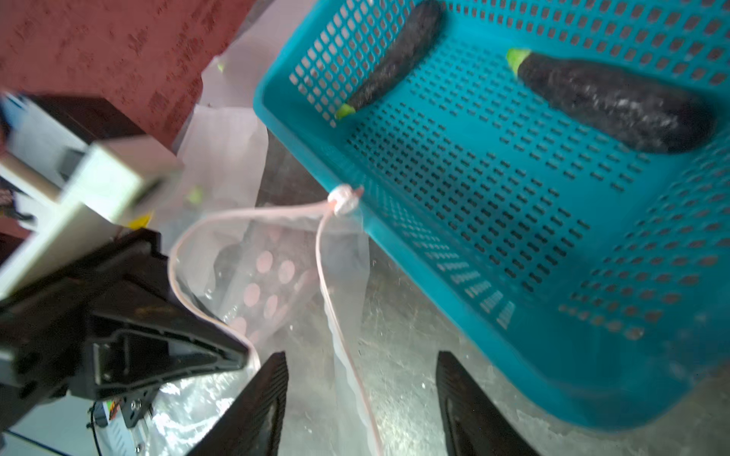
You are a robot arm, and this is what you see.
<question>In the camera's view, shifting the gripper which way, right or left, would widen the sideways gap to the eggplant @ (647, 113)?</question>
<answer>left</answer>
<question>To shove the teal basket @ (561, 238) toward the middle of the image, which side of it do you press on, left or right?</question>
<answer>right</answer>
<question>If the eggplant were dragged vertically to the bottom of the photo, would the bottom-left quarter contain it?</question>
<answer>no</answer>
